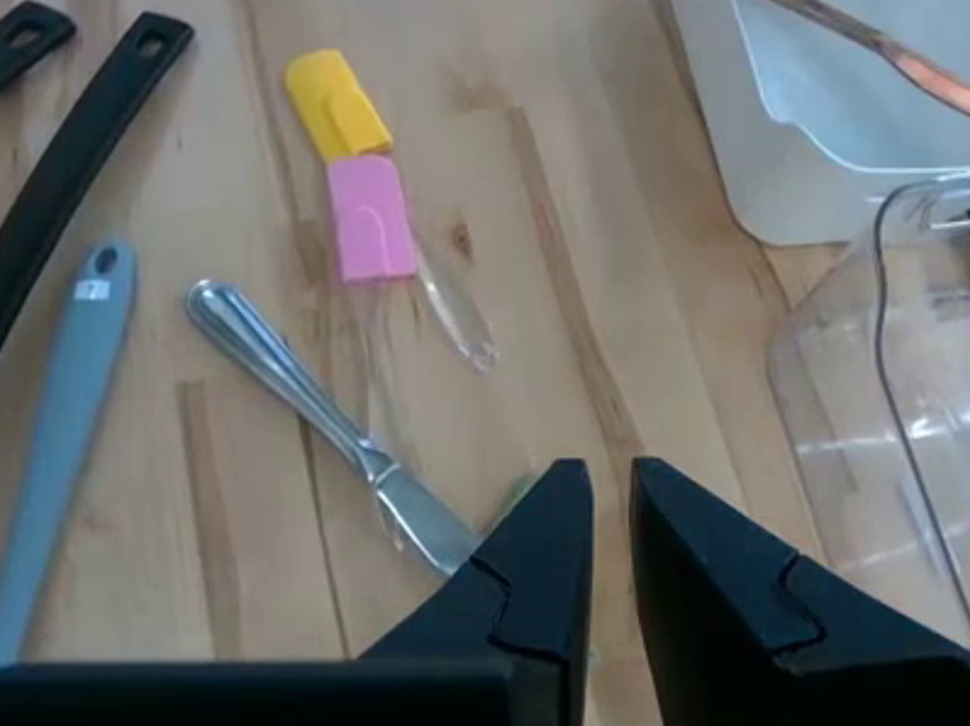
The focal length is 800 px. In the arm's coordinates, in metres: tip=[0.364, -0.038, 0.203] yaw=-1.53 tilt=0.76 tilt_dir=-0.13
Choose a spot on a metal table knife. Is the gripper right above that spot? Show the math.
Metal table knife: pixel (320, 425)
Going straight down, the gripper lands at: (484, 616)
Gap right in the image ≈ -0.068 m
Gap up in the image ≈ 0.071 m
Image right, in the arm's axes = (cos(yaw), sin(yaw)) = (cos(-1.53), sin(-1.53)) = (0.041, -0.999)
Image up, in the arm's axes = (-sin(yaw), cos(yaw)) = (0.999, 0.041)
Move = gap right × image right + gap up × image up = -0.068 × (0.041, -0.999) + 0.071 × (0.999, 0.041) = (0.068, 0.071) m
Goal = tip + move = (0.364, -0.038) + (0.068, 0.071) = (0.432, 0.033) m
Distance to move = √(0.068² + 0.071²) = 0.098 m
Lined up (within 0.02 m)? 0.098 ≥ 0.02, so no
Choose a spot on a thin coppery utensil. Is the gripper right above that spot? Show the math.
Thin coppery utensil: pixel (898, 54)
Going straight down, the gripper lands at: (484, 616)
Gap right in the image ≈ 0.191 m
Gap up in the image ≈ 0.260 m
Image right, in the arm's axes = (cos(yaw), sin(yaw)) = (cos(-1.53), sin(-1.53)) = (0.041, -0.999)
Image up, in the arm's axes = (-sin(yaw), cos(yaw)) = (0.999, 0.041)
Move = gap right × image right + gap up × image up = 0.191 × (0.041, -0.999) + 0.260 × (0.999, 0.041) = (0.268, -0.180) m
Goal = tip + move = (0.364, -0.038) + (0.268, -0.180) = (0.632, -0.218) m
Distance to move = √(0.268² + (-0.180)²) = 0.323 m
Lined up (within 0.02 m)? 0.323 ≥ 0.02, so no
